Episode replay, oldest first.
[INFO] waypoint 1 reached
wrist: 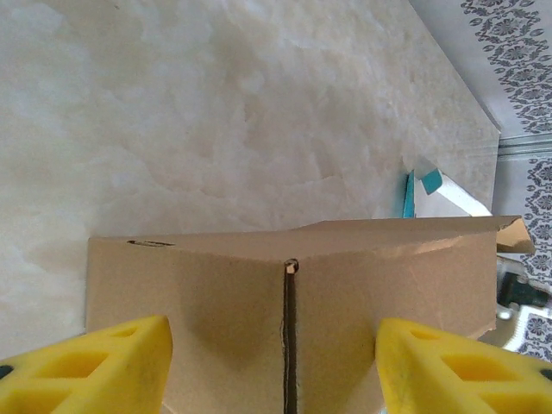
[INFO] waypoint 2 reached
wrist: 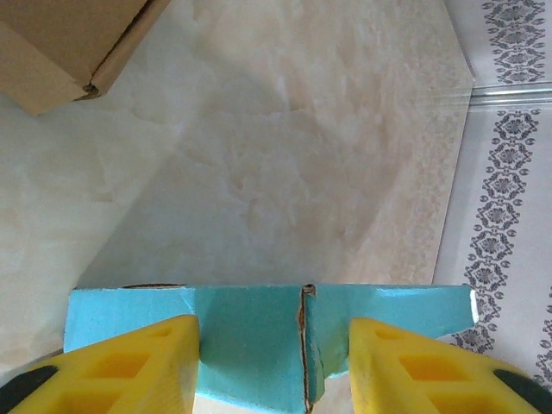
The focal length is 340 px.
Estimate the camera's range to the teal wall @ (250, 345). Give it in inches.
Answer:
Approx. 3.3 inches
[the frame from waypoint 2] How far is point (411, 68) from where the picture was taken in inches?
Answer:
Approx. 16.2 inches
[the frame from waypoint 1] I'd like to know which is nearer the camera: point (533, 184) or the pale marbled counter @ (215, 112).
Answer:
The pale marbled counter @ (215, 112)
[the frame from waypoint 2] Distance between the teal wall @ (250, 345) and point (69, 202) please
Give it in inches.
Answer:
Approx. 4.4 inches
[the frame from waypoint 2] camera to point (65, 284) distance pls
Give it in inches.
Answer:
Approx. 6.0 inches
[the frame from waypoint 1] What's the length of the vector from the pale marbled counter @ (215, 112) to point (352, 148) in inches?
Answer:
Approx. 6.3 inches
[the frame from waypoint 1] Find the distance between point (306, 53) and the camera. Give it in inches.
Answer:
Approx. 11.5 inches
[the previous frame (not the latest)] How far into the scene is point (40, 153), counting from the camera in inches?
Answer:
Approx. 6.5 inches
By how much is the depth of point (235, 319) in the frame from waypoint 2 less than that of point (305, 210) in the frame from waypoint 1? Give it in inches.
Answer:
8.2 inches
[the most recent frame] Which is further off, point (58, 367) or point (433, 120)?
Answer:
Point (433, 120)
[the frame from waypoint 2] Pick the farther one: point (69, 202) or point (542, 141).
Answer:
Point (542, 141)
